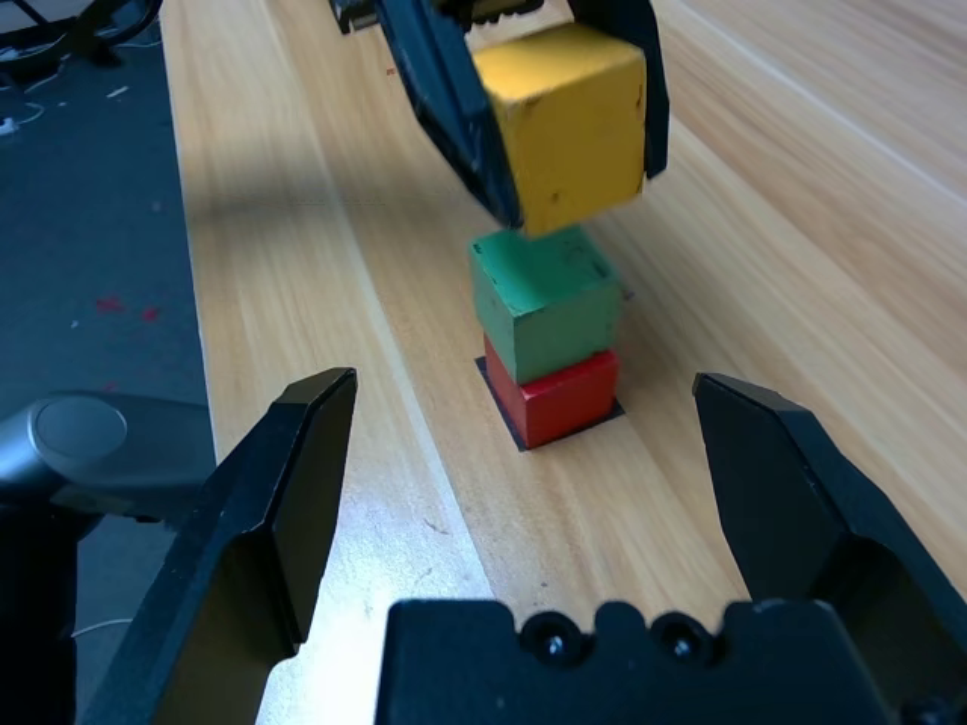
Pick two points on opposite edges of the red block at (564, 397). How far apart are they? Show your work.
Actual span: about 5.1 cm
Endpoints: (492, 390), (614, 403)
Span in the image = sqrt((614 - 492)^2 + (403 - 390)^2) = 123 px
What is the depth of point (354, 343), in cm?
29.3
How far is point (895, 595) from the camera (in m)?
0.074
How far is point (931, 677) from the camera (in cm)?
6.8
